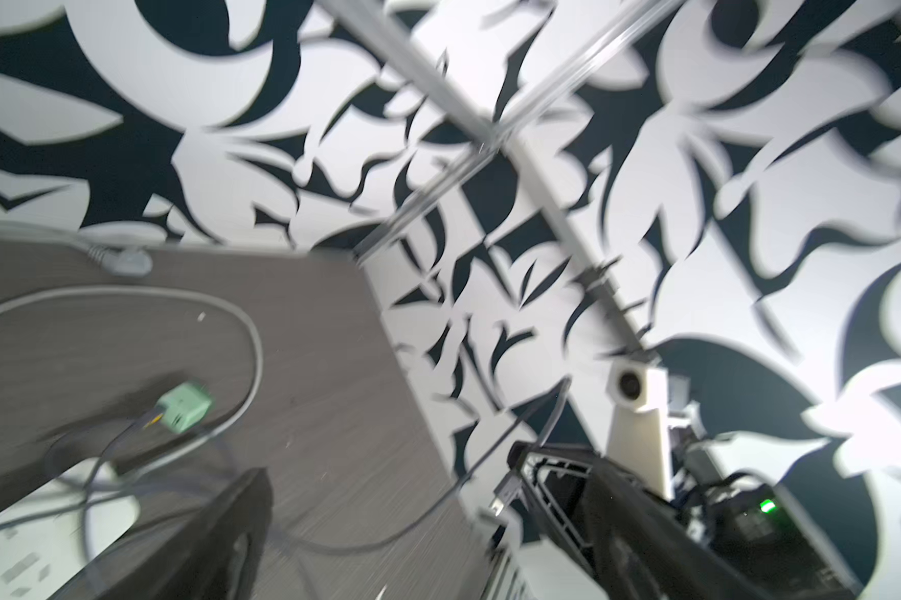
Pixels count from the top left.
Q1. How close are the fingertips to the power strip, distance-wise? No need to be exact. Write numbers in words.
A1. three hundred seventy-eight millimetres

